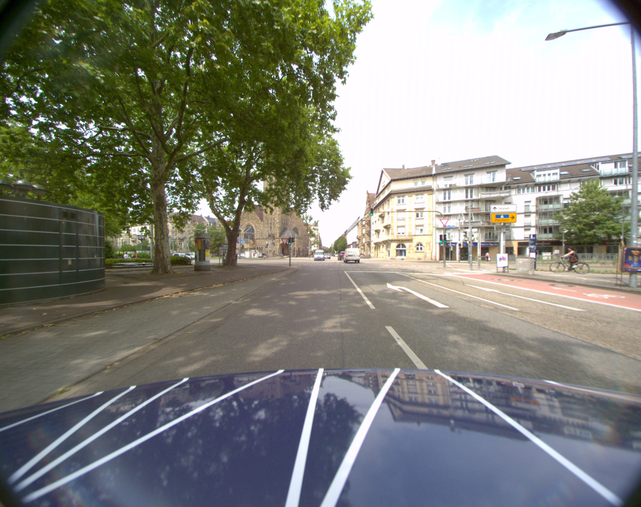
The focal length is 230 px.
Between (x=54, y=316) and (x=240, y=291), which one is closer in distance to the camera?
(x=54, y=316)

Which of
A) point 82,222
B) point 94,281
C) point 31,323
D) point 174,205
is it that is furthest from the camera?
point 174,205

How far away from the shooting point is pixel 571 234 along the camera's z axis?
39461mm

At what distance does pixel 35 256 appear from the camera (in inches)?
235

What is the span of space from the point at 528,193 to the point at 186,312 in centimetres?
6117

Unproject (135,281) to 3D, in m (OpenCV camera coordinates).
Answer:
(-9.56, 1.29, 11.57)

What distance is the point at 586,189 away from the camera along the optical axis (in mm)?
37732

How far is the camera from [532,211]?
1766 inches

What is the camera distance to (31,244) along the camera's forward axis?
591 centimetres

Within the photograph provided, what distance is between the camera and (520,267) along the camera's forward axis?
520 inches

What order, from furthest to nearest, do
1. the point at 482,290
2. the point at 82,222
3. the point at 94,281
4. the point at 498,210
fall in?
1. the point at 498,210
2. the point at 482,290
3. the point at 94,281
4. the point at 82,222

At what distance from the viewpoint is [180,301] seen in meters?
8.02

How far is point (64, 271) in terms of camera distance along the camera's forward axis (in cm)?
655

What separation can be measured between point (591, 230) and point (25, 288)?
194 feet

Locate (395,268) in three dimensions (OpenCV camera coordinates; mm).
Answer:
(7019, 1197, 21574)

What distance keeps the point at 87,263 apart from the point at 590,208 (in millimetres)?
58620

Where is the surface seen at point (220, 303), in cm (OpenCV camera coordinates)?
(-343, 161, 762)

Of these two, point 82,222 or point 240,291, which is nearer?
point 82,222

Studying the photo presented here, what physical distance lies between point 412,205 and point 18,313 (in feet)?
178

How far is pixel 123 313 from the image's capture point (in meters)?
6.46

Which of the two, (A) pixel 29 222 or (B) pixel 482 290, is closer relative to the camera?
(A) pixel 29 222

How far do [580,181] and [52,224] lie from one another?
2659 inches

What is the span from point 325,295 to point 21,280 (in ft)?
27.7
